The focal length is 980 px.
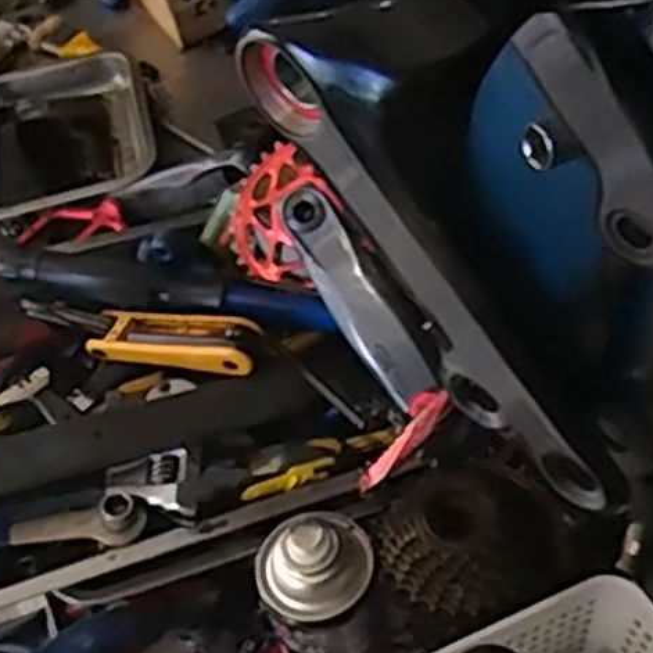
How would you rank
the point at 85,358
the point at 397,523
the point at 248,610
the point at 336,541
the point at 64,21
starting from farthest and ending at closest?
the point at 64,21
the point at 85,358
the point at 248,610
the point at 397,523
the point at 336,541

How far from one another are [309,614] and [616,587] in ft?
0.642

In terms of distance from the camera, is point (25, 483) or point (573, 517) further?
point (573, 517)

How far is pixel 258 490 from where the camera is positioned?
2.122ft

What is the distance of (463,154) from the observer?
0.235 meters

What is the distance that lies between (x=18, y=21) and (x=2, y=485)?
857mm

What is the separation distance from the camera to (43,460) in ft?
2.014

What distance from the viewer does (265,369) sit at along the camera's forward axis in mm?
680

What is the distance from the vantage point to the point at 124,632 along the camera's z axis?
651mm

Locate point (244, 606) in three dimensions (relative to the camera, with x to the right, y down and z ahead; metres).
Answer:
(-0.056, 0.191, 0.678)

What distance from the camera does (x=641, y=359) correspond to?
65.6cm

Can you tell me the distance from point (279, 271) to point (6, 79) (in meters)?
0.549

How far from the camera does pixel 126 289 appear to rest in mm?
723

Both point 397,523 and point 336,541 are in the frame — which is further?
point 397,523

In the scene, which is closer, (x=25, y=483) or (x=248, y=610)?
(x=25, y=483)

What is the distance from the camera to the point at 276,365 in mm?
682

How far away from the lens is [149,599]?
0.659m

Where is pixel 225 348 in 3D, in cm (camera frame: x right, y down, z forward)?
(-7.0, 1.5, 67.9)

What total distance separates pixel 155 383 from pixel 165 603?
15.0 centimetres

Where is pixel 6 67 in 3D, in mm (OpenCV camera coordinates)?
(-381, -308, 1153)

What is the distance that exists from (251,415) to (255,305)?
85mm

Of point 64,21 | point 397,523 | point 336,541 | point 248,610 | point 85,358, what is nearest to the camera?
point 336,541

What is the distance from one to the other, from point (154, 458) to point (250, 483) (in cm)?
6.5
